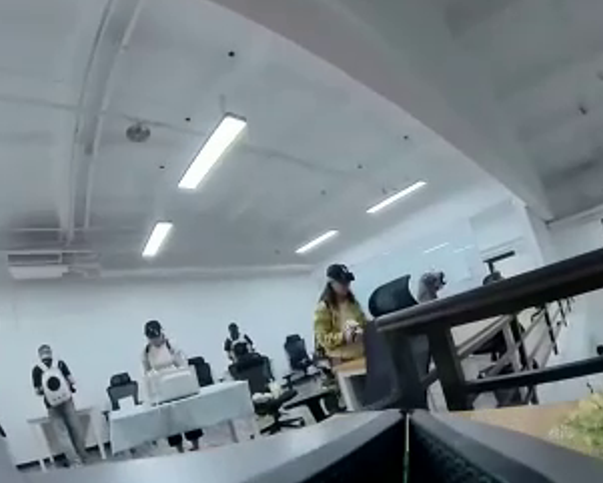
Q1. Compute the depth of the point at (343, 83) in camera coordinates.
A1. 343 cm

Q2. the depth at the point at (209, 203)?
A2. 568 cm

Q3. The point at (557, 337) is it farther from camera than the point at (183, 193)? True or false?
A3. false

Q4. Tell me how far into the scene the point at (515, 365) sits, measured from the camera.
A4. 147 cm

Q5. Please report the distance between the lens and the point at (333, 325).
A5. 215 cm

